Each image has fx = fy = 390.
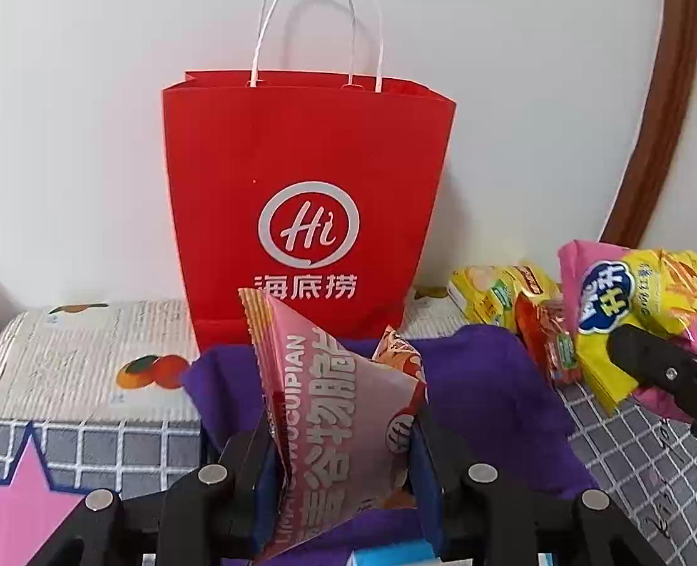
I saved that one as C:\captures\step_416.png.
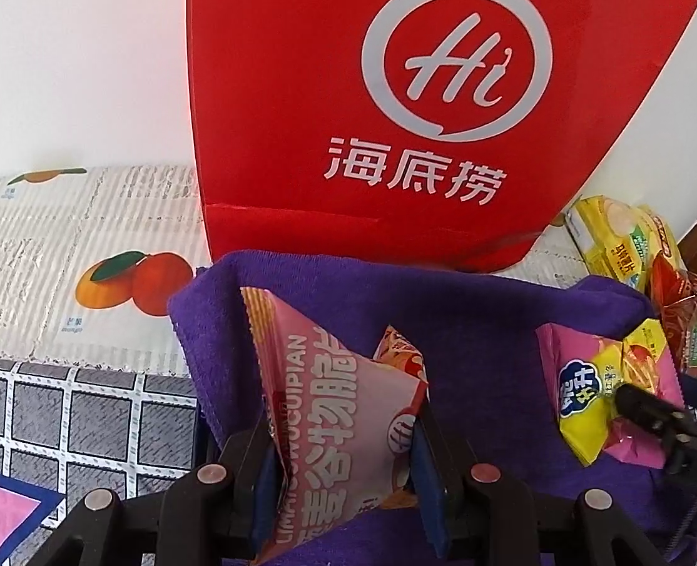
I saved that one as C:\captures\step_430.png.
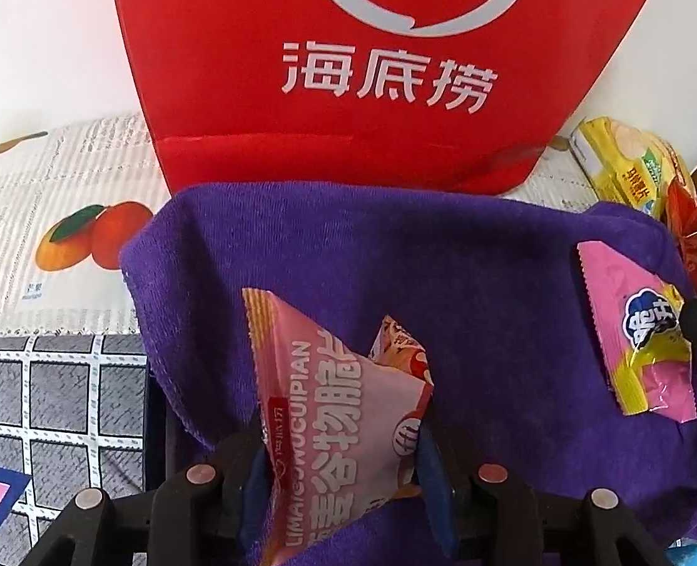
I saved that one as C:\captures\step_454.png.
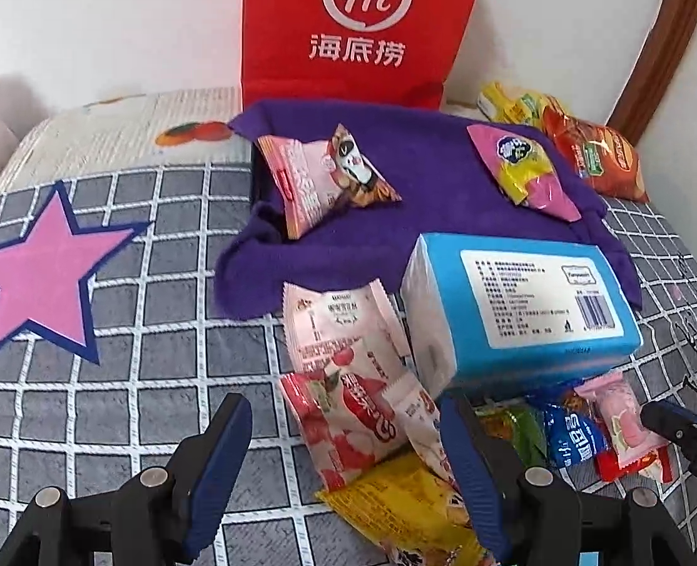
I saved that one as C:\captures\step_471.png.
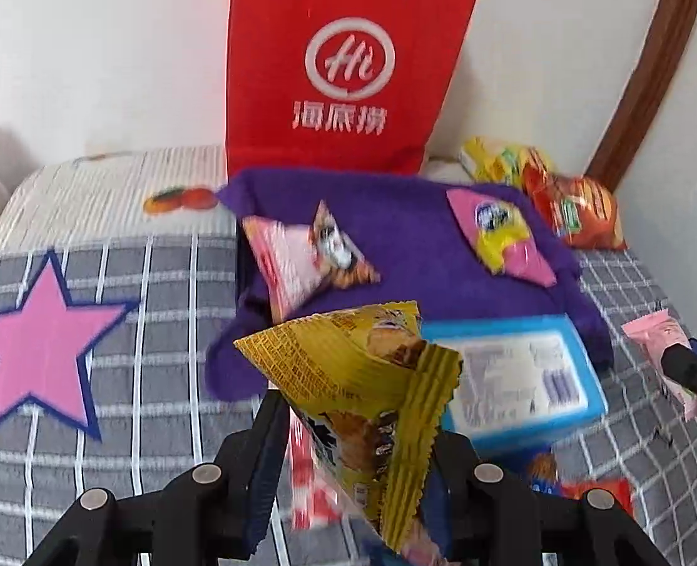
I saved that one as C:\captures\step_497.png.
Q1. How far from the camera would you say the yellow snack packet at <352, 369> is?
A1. ~9.0 centimeters

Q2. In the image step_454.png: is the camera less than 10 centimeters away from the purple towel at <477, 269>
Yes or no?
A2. no

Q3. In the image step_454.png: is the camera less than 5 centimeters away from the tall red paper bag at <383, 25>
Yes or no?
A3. no

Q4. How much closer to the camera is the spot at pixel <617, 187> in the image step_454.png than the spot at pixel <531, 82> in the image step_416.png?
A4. 14.9 centimeters

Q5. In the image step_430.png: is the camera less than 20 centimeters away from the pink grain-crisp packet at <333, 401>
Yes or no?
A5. yes

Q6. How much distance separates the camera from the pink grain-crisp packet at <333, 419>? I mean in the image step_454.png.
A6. ~9.1 centimeters

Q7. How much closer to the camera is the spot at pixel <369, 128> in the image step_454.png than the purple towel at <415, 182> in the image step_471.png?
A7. 17.0 centimeters

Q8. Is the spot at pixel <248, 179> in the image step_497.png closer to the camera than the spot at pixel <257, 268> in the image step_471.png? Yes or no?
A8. no

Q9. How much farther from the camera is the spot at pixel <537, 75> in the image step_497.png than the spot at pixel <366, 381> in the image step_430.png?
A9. 39.5 centimeters

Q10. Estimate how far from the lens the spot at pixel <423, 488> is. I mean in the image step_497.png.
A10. ~8.5 centimeters

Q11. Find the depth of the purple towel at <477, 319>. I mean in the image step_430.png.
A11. ~23.2 centimeters

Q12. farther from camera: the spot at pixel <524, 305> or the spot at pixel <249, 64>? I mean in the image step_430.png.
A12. the spot at pixel <524, 305>

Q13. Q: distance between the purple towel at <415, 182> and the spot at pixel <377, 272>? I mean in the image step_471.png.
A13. ~13.7 centimeters

